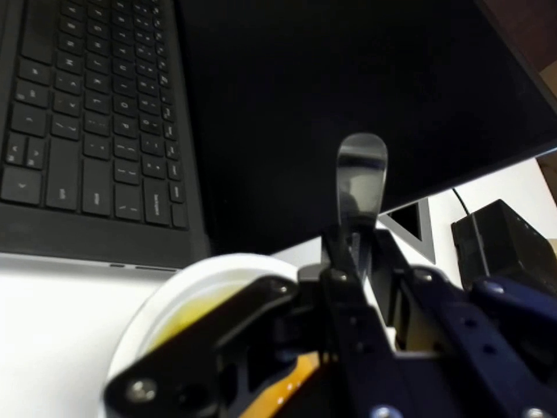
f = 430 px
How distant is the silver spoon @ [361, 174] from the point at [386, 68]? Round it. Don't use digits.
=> six inches
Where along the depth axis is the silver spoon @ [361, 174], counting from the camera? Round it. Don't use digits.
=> six inches
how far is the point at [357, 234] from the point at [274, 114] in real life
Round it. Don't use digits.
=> six inches
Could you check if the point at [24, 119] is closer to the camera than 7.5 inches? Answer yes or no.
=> no
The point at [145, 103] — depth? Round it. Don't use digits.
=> twelve inches
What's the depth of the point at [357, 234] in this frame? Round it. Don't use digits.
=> seven inches
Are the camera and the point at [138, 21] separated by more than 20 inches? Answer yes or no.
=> no
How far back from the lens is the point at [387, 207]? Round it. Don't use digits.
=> ten inches
